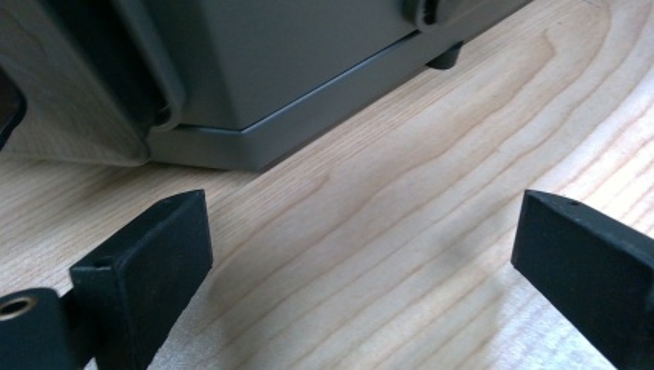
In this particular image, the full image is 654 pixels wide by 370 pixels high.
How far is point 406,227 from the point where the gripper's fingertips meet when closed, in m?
0.031

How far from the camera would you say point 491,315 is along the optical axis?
4.59 inches

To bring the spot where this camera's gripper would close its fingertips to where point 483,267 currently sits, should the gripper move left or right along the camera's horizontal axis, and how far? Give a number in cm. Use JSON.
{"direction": "right", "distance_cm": 4.9}

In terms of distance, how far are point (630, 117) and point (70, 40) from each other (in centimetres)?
22.4

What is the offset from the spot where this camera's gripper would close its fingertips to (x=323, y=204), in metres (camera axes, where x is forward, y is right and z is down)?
(0.025, -0.011, 0.000)

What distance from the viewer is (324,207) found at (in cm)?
13.8

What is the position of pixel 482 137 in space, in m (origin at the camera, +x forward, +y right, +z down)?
(0.156, 0.072, -0.022)

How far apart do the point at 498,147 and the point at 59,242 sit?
0.190m

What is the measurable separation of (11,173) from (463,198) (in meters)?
0.197

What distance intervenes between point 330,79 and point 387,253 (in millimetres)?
71

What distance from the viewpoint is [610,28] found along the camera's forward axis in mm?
200

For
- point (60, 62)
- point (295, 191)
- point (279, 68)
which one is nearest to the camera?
point (60, 62)

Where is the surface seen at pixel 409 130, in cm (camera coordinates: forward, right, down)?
(15.8, 3.9, -2.6)

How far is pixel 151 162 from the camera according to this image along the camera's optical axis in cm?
15.0

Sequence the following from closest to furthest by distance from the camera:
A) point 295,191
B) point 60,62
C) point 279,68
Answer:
point 60,62 → point 279,68 → point 295,191

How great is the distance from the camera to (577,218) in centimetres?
7.4

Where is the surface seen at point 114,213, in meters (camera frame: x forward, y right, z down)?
(0.136, -0.087, 0.012)

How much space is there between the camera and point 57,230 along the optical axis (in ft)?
0.435

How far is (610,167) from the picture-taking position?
0.148 meters

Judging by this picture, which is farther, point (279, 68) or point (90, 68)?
point (279, 68)

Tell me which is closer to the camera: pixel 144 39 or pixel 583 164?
pixel 144 39

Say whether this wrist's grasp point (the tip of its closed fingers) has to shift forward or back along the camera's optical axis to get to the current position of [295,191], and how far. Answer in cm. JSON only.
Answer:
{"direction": "forward", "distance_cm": 2.8}

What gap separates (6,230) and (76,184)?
0.095 feet

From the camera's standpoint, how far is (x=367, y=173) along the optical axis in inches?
5.76

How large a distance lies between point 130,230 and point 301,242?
69 mm

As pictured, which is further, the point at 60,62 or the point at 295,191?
the point at 295,191

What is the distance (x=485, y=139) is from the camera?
0.156m
